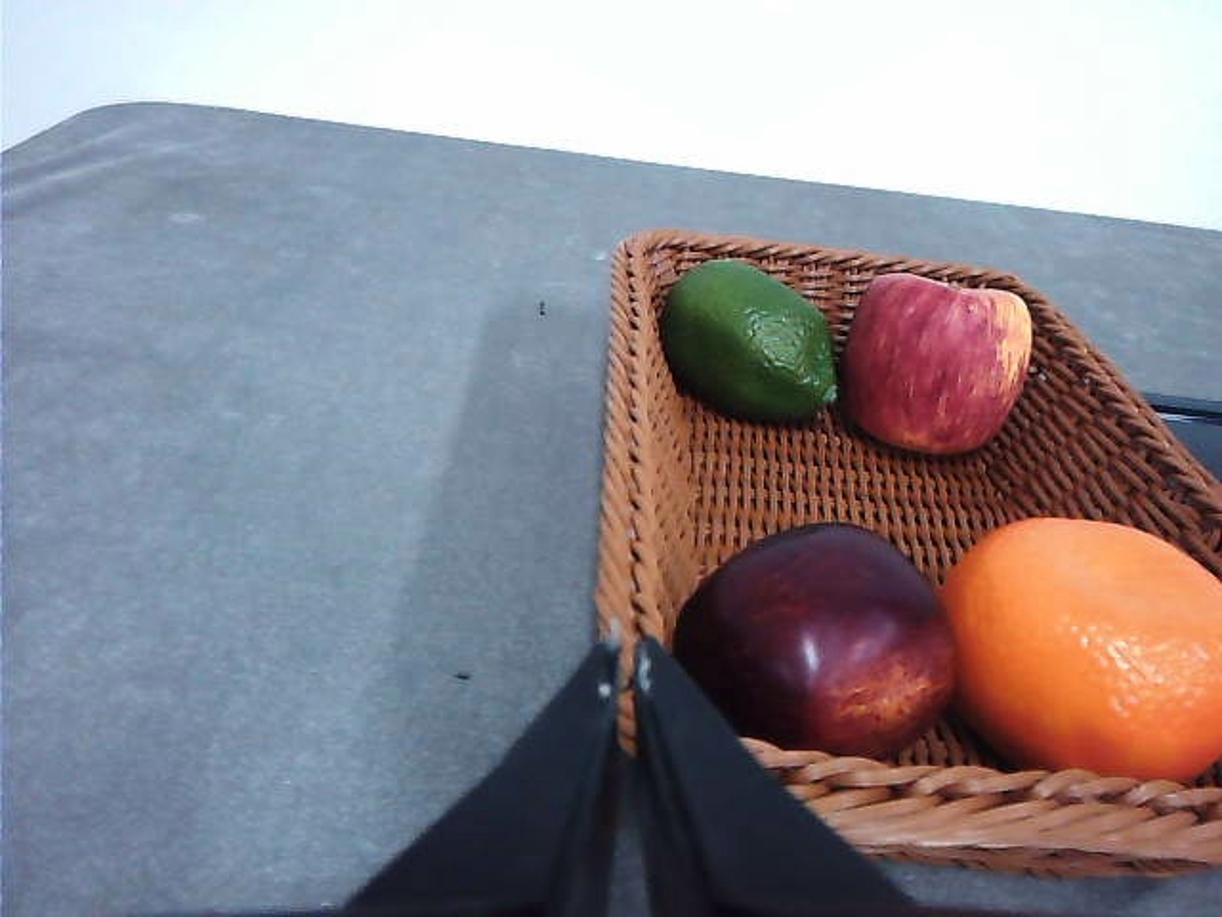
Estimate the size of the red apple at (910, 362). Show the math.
Actual size ≈ 6.8 cm
Endpoints: (845, 351), (1022, 381)
Size in the image = √((1022 − 845)² + (381 − 351)²) = 180 px
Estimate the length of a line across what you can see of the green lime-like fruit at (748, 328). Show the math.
Actual size ≈ 6.5 cm
Endpoints: (748, 264), (748, 419)
Size in the image = 419 − 264 = 155 px
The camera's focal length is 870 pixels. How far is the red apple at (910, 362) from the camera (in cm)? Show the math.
Depth = focal length × actual size / size in the image = 870 × 6.8 / 180 = 32.9 cm
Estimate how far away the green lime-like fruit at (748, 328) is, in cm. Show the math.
Depth = focal length × actual size / size in the image = 870 × 6.5 / 155 = 36.5 cm
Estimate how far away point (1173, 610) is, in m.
0.21
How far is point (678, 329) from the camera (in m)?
0.36
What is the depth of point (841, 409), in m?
0.39
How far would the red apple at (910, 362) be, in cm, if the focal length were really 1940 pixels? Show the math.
Depth = focal length × actual size / size in the image = 1940 × 6.8 / 180 = 73.3 cm
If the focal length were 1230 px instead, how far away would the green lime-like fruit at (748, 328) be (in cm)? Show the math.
Depth = focal length × actual size / size in the image = 1230 × 6.5 / 155 = 51.6 cm
